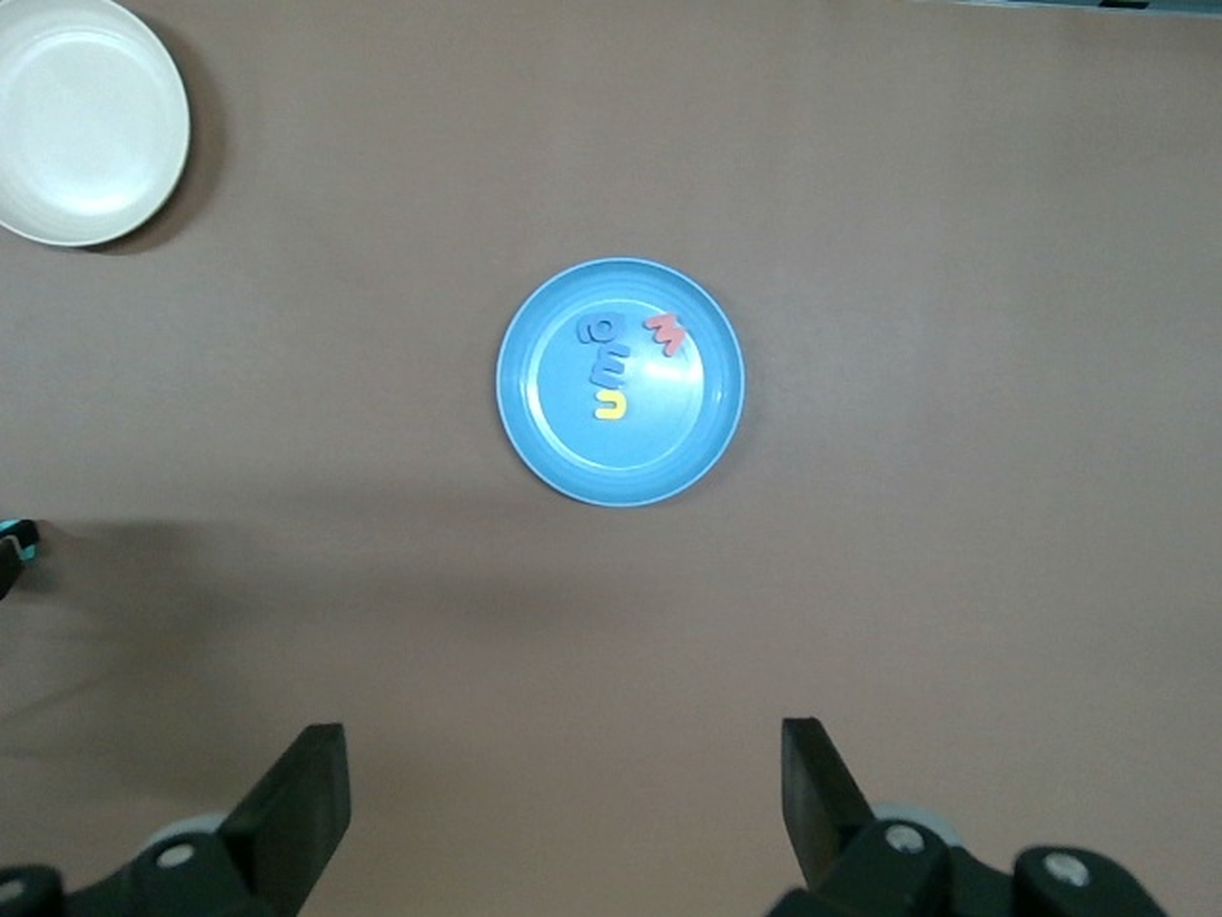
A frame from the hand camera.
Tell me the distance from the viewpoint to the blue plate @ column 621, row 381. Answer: The z-distance from the camera to the blue plate @ column 621, row 381 is 0.606m.
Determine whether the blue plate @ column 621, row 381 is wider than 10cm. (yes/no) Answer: yes
